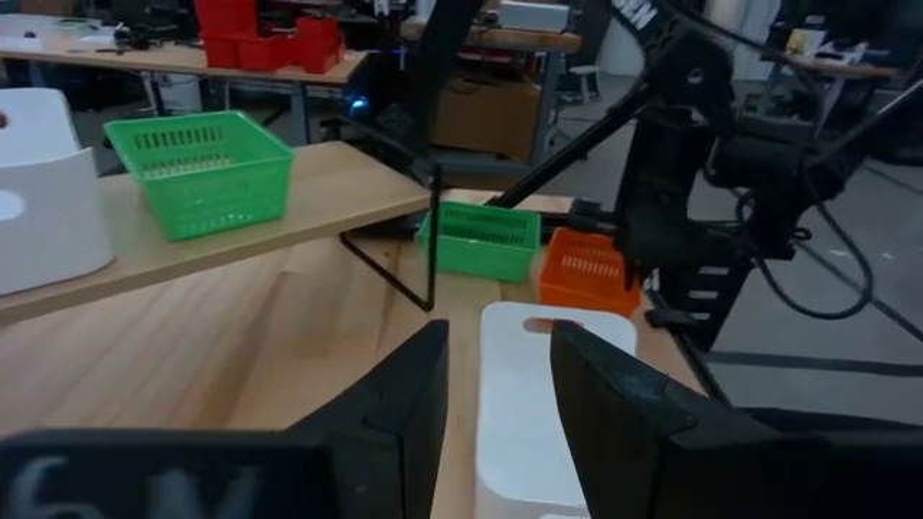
How far away from the viewer does the green basket @ (191,186) sit? No need to be exact.
roughly 33 cm
Robot, how far forward along the tool axis is the white basket @ (55,247) from your fingertips? No need to be exact.
roughly 17 cm
Quick one: lateral offset from the jaws to the white basket @ (55,247)? No need to be exact.
left 26 cm
gripper to the green basket @ (191,186): go left or go right?
left
